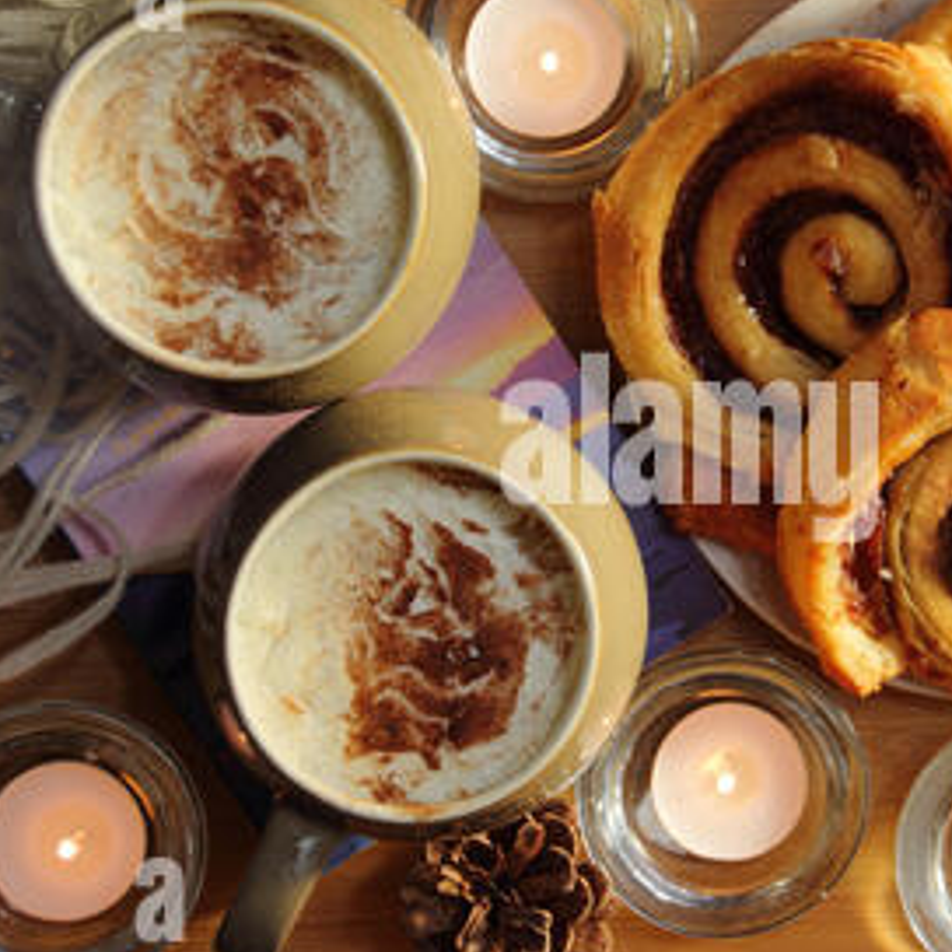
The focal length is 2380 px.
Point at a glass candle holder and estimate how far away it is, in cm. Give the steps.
Pixel: (726, 796)
Edge pixels: (635, 908), (817, 680)
Apparent size = √((817 − 635)² + (908 − 680)²) = 292 px
Actual size ≈ 7.1 cm
Depth = focal length × actual size / apparent size = 2380 × 7.1 / 292 = 57.9 cm
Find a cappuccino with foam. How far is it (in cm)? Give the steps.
Pixel: (229, 190)
Edge pixels: (54, 124), (400, 260)
Apparent size = √((400 − 54)² + (260 − 124)²) = 372 px
Actual size ≈ 7.5 cm
Depth = focal length × actual size / apparent size = 2380 × 7.5 / 372 = 48.0 cm
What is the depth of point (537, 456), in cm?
48.3
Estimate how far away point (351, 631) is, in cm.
48.4
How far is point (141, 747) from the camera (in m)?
0.565
